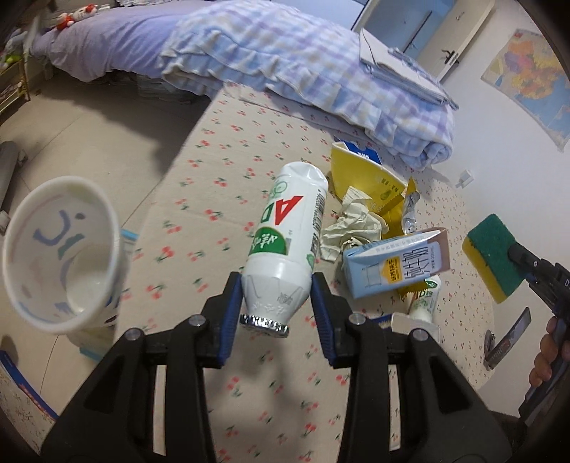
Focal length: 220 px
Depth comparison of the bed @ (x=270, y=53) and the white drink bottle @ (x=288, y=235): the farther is the bed.
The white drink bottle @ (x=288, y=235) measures 3.6 centimetres across.
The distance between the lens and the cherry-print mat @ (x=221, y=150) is 27.2 centimetres.
